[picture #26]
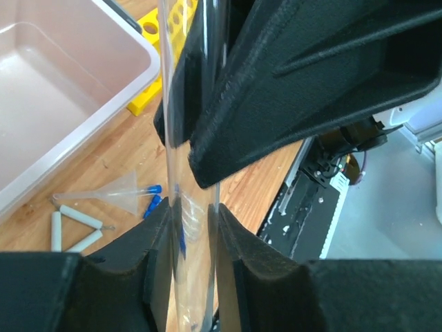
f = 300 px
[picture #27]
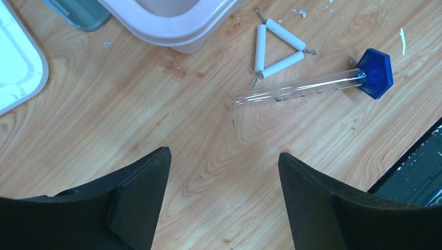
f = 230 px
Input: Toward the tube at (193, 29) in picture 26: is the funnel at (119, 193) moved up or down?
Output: up
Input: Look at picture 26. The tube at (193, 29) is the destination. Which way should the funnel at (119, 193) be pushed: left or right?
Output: right
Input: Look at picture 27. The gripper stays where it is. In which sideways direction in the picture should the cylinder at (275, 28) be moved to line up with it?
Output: left
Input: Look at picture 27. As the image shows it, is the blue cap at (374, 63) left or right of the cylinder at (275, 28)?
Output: right
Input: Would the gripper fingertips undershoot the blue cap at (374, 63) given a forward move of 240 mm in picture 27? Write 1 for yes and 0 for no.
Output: 0
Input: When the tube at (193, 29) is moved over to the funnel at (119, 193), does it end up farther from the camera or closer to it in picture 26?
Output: farther
